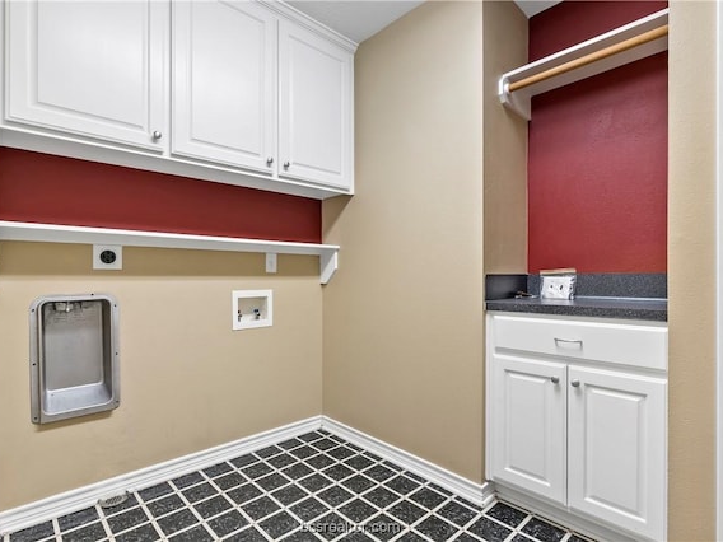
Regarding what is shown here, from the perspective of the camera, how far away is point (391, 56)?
2182 mm

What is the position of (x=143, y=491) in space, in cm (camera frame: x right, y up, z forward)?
(-100, -101, 181)

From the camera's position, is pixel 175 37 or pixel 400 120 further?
pixel 400 120

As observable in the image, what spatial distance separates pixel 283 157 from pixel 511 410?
1610mm

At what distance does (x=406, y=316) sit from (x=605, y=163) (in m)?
1.19

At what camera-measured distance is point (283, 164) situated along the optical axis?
2.05m

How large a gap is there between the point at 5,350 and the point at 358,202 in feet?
5.81

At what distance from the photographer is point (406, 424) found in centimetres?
212

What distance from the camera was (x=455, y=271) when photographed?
1901 mm

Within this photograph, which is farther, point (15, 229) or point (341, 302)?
point (341, 302)

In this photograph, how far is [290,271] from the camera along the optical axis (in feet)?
8.11

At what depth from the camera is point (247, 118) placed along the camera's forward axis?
6.31 feet

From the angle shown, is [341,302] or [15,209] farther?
[341,302]

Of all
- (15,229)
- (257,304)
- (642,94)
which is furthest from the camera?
(257,304)

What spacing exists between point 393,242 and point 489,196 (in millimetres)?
561

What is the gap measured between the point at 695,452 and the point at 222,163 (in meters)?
1.91

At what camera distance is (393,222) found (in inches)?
86.1

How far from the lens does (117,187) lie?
1.80 meters

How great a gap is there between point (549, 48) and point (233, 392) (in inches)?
97.1

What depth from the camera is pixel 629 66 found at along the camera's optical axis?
1.85 m

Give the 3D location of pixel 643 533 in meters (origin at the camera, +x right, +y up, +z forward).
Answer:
(0.97, -0.90, 1.41)

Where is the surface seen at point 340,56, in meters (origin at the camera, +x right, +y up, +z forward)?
(-0.12, 1.24, 2.33)

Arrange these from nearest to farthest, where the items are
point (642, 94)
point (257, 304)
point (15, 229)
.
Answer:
point (15, 229) → point (642, 94) → point (257, 304)
